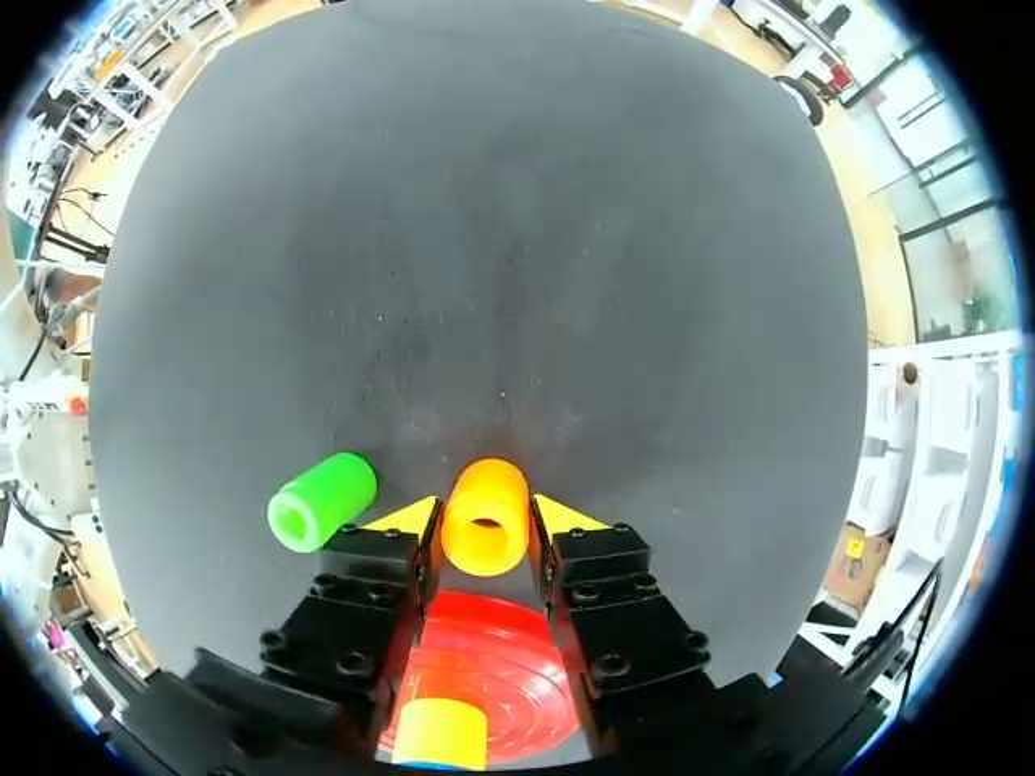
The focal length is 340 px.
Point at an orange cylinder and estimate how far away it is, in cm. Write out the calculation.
Location: (487, 508)
Opposite edges: (443, 518), (528, 518)
Size in pixels = 528 - 443 = 85 px
True size ≈ 2.4 cm
Depth = focal length · true size / size in pixels = 340 · 2.4 / 85 = 9.6 cm
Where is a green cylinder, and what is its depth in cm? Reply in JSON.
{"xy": [325, 497], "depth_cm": 10.0}
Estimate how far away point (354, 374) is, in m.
0.139
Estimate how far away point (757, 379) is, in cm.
14.0
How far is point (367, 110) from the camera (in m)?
0.144
